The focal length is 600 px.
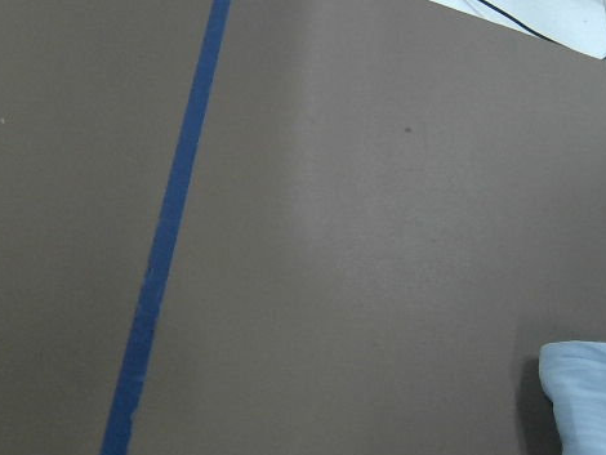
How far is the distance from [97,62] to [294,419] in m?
0.201

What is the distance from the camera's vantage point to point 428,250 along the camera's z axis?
31.7 cm

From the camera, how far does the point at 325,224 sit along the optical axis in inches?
11.97

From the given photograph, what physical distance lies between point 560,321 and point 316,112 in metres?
0.174

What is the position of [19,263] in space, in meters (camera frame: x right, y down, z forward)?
(-0.118, 0.015, 0.249)

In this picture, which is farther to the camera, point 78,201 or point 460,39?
point 460,39

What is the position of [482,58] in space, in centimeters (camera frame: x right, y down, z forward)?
(11.9, -11.2, 40.1)

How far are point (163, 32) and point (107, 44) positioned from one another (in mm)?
31

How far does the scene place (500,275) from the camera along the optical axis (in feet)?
1.065

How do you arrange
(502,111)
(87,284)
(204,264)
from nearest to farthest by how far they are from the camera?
(87,284) < (204,264) < (502,111)

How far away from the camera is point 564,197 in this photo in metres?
0.366

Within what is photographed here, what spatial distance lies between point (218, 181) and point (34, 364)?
0.118 metres

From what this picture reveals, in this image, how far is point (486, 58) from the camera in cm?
40.2

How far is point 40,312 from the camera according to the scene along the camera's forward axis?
0.796 ft

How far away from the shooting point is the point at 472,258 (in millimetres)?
324

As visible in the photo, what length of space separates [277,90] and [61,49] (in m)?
0.114

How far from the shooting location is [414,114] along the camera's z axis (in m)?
0.358

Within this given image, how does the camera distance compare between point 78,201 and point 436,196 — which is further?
point 436,196

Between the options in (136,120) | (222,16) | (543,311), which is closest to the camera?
(136,120)

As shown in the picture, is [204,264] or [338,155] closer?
[204,264]

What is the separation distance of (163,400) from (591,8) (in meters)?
0.641

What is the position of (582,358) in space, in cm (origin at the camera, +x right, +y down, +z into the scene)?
(14.2, 6.7, 30.8)

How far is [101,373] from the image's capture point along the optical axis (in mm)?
240
